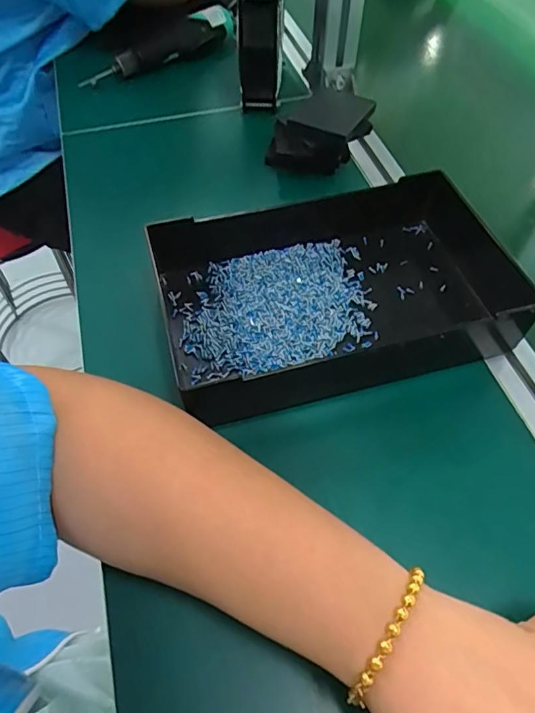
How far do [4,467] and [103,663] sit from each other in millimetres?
278

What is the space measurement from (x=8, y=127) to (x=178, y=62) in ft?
0.87

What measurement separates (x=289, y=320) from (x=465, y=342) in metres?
0.13

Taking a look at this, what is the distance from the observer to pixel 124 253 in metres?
1.12

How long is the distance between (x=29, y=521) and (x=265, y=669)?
146 millimetres

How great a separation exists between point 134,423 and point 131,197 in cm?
71.2

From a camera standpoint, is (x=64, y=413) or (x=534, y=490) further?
(x=534, y=490)

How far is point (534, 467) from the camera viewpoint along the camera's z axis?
337mm

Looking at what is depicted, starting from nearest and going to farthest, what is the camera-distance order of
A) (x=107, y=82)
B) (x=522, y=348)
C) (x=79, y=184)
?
(x=522, y=348), (x=107, y=82), (x=79, y=184)

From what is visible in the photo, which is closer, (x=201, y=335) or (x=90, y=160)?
(x=201, y=335)

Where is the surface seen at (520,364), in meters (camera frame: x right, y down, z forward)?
(0.191, 0.006, 0.383)

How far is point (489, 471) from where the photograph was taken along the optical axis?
335 millimetres

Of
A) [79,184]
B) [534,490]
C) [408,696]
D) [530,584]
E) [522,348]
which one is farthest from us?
[79,184]

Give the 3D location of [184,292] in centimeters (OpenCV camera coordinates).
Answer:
(-6.9, -5.2, 41.5)

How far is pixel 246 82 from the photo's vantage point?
1.975 feet

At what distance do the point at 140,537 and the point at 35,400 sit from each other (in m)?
0.09

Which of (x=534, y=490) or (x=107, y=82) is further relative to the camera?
(x=107, y=82)

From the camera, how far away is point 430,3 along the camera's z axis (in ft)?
4.33

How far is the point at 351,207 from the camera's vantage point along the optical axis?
447 millimetres

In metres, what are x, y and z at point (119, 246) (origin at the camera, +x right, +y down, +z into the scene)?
(-0.320, -0.237, 1.085)

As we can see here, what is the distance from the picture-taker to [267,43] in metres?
0.56

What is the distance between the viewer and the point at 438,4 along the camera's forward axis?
4.416 ft

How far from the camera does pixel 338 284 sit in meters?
0.42
